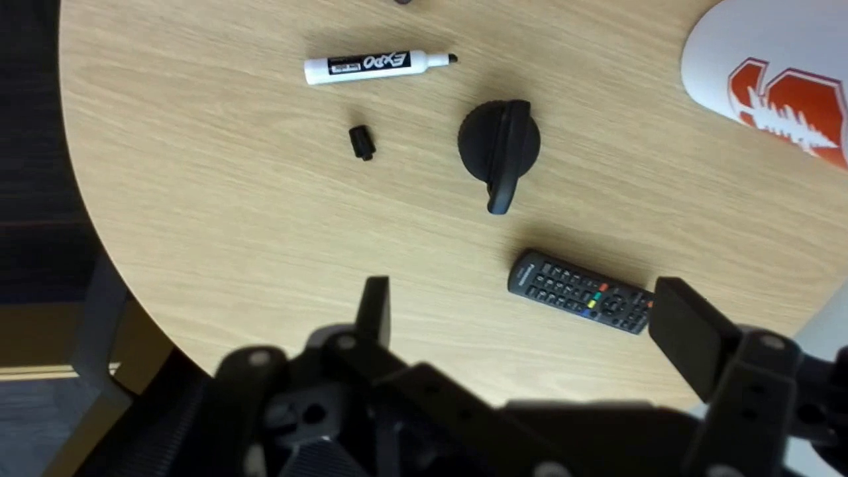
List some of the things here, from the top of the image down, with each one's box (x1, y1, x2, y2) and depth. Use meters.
1. white Stanford mug: [682, 0, 848, 168]; 0.295 m
2. white dry-erase marker: [304, 50, 458, 85]; 0.370 m
3. black knob: [458, 100, 541, 215]; 0.386 m
4. black marker cap: [349, 125, 376, 161]; 0.404 m
5. black remote control: [507, 250, 654, 335]; 0.459 m

